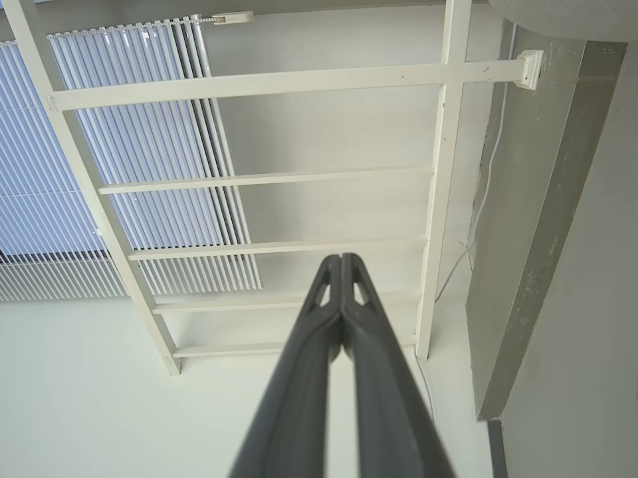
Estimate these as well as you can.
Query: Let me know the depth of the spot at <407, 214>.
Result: 108.0 cm
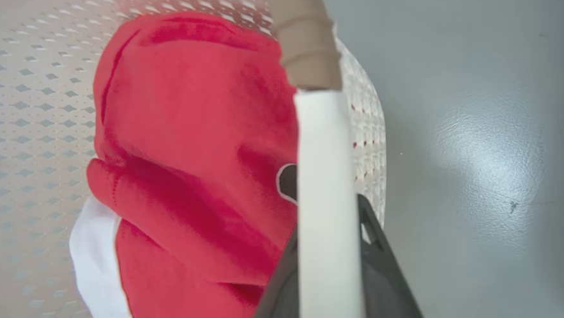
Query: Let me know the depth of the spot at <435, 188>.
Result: 28.4 cm
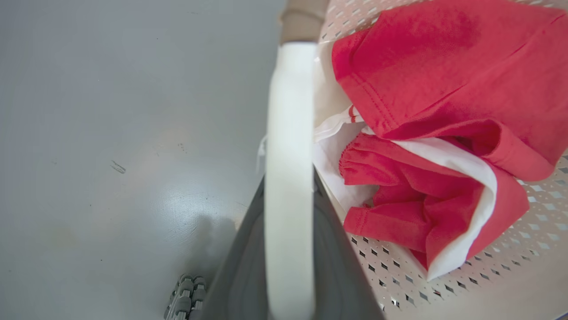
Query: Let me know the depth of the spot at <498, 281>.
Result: 15.7 cm
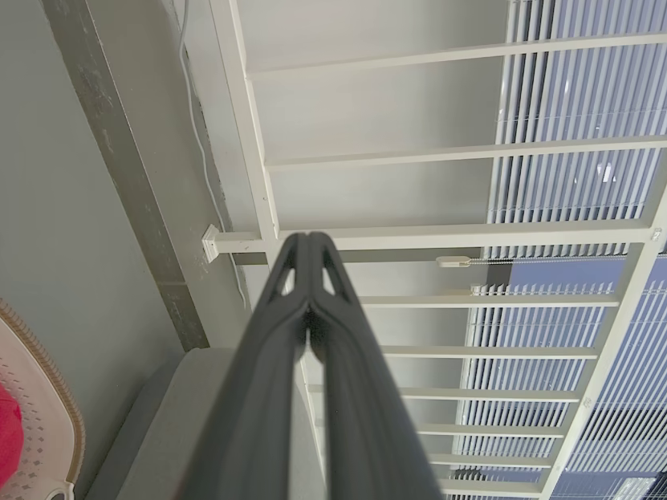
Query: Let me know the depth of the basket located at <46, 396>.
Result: 41.0 cm
